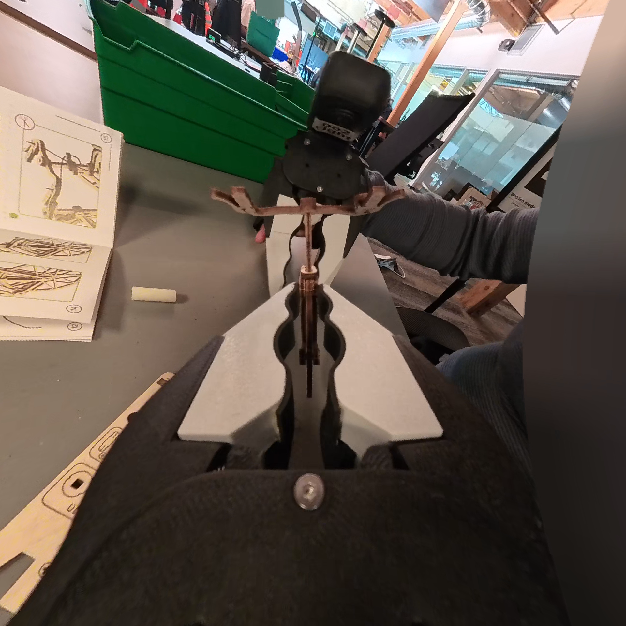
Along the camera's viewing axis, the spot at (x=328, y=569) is 41 millimetres out.
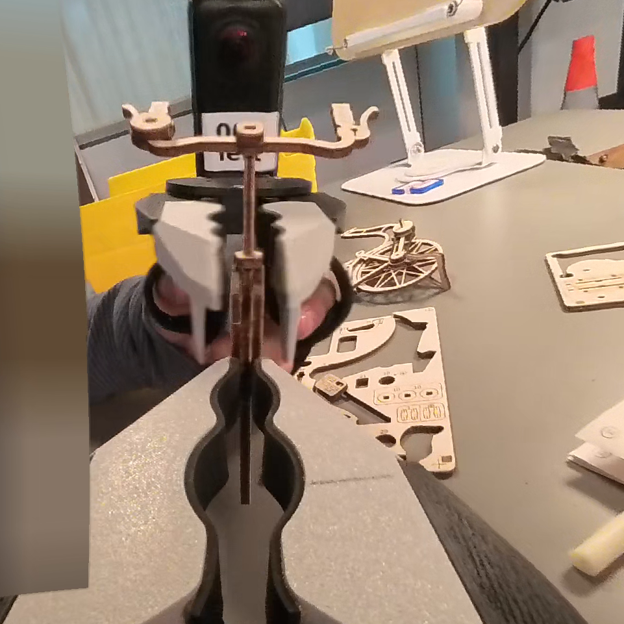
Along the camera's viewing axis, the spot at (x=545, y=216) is 501 millimetres out.
